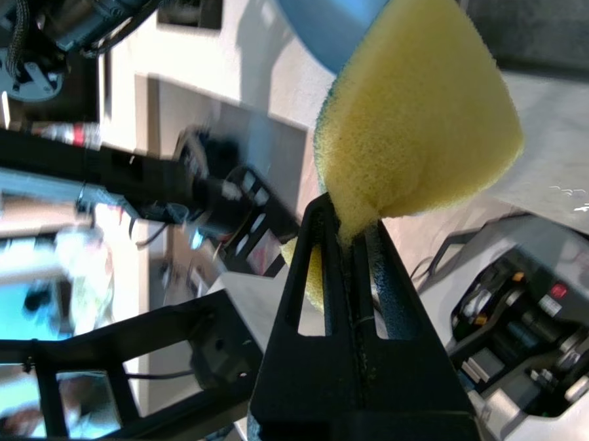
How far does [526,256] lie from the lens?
1.024 meters

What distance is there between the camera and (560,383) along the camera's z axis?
1014 millimetres

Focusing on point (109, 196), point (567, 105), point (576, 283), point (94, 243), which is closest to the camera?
point (567, 105)

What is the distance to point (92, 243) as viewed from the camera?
176.9 centimetres

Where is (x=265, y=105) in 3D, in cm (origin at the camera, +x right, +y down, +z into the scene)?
(-4.5, -17.6, 64.6)

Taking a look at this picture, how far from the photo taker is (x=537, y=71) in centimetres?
33.8

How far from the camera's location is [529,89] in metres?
0.327

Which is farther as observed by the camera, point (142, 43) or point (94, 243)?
point (94, 243)

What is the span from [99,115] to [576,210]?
1.538 meters

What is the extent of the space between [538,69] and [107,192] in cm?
49.5

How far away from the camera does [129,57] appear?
3.883 feet

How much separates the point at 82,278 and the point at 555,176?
6.244 ft

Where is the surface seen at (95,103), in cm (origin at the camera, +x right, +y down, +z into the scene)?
(-68.6, -40.2, 146.0)

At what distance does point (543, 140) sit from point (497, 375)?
0.823 metres

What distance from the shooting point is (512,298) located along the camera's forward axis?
41.45 inches

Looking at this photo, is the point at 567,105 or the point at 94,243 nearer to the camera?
the point at 567,105

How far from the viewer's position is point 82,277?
1.823 meters
